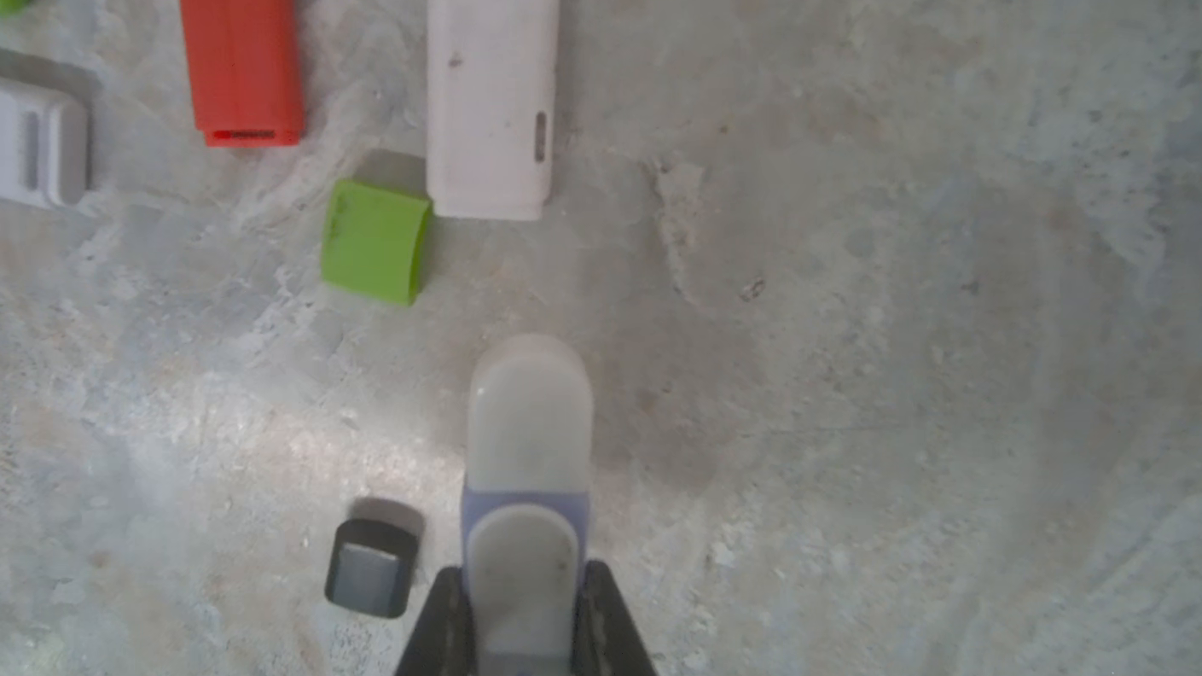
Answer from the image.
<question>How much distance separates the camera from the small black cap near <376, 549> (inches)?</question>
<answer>Approximately 4.7 inches</answer>
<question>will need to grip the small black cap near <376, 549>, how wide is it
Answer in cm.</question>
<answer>Approximately 1.7 centimeters</answer>
